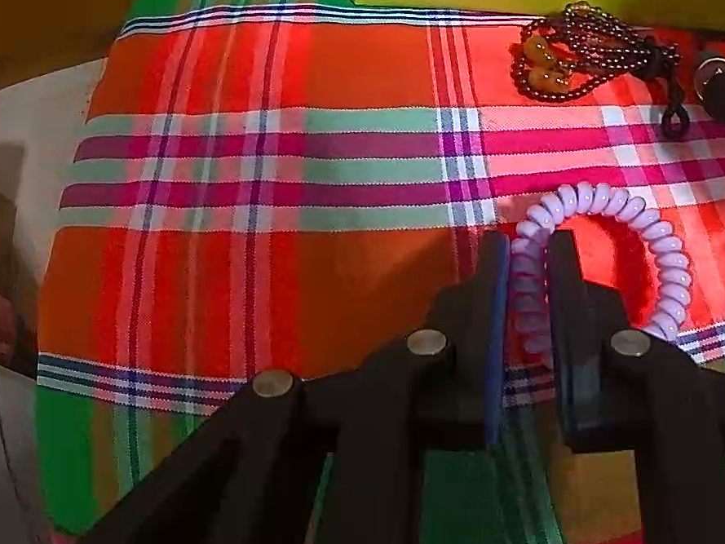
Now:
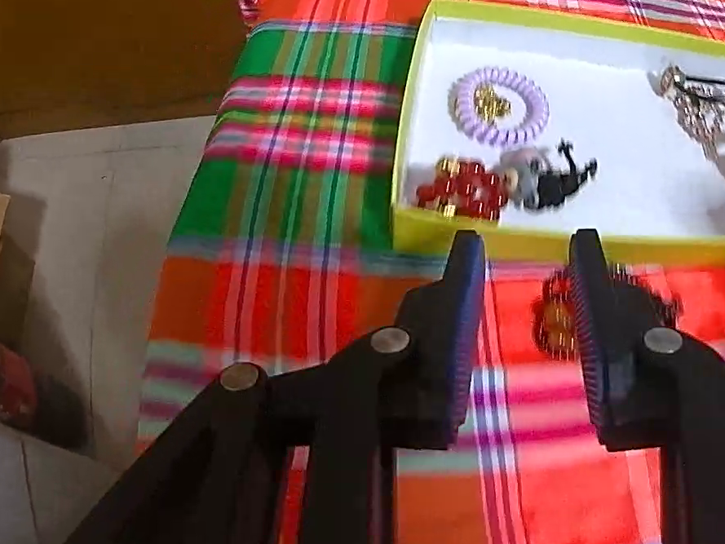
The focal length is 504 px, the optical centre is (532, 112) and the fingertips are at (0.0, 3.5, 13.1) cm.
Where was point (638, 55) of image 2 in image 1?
out of view
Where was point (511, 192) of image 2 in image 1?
out of view
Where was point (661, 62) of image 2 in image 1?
out of view
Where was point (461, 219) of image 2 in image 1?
out of view
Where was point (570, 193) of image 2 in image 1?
out of view
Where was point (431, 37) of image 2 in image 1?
out of view
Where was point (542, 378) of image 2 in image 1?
[525, 119]
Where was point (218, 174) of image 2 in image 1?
out of view
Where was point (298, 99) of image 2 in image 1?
out of view
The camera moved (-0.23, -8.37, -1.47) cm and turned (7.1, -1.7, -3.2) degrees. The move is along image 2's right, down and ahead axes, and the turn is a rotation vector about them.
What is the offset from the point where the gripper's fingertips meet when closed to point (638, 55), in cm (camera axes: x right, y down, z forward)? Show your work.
In image 1: out of view, so can't triangulate
Depth by eye ≈ 32.7 cm
Right of the camera ≈ 7.1 cm
Down from the camera ≈ -3.8 cm
Offset = (right, down, depth) - fingertips = (7.1, -3.8, 32.7) - (0.0, 3.5, 13.1) = (7.1, -7.3, 19.6) cm
Between the fingers? no
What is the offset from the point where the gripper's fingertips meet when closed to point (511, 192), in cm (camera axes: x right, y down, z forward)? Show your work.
In image 1: out of view, so can't triangulate
Depth by eye ≈ 22.9 cm
Right of the camera = (x - centre x) × depth / focal length = (511 - 532) × 22.9 / 504 = -1.0 cm
Down from the camera = (y - centre y) × depth / focal length = (192 - 112) × 22.9 / 504 = 3.6 cm
Offset = (right, down, depth) - fingertips = (-1.0, 3.6, 22.9) - (0.0, 3.5, 13.1) = (-1.0, 0.1, 9.8) cm
Between the fingers? no
